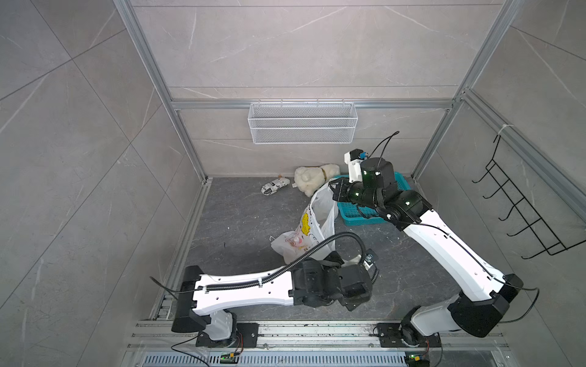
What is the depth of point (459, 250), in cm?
43.1
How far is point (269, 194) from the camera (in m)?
1.13
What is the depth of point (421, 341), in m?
0.69
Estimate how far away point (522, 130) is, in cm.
67.9
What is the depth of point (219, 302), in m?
0.40
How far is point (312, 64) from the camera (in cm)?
82.6
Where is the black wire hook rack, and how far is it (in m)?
(533, 220), 0.645 m
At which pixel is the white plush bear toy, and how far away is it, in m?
(308, 179), 1.064 m
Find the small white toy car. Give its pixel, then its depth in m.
(271, 187), 1.137 m
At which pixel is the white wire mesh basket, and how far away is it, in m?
(336, 125), 0.903 m
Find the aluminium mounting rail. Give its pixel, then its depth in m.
(476, 335), 0.440 m
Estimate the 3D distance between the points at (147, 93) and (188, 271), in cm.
75.4
